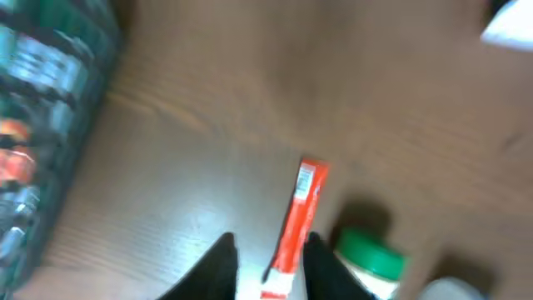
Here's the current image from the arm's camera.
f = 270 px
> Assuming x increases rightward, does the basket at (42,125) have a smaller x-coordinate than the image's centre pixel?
yes
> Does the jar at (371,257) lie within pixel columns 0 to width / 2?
no
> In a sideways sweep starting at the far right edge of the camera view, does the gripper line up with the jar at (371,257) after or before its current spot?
before
